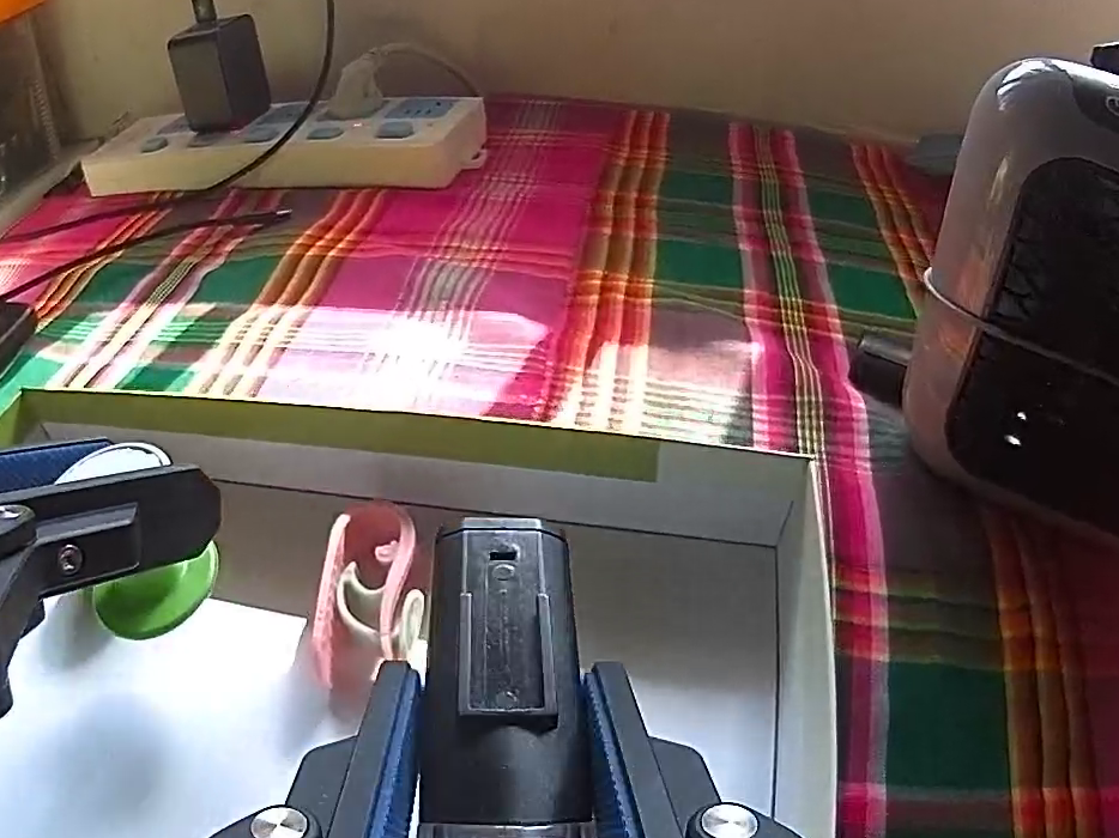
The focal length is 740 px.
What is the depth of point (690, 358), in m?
0.243
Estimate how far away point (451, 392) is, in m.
0.239
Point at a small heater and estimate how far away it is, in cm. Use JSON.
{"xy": [1027, 384], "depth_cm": 15.5}
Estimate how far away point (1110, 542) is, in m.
0.166
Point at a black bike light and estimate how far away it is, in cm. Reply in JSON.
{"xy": [501, 720], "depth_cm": 10.4}
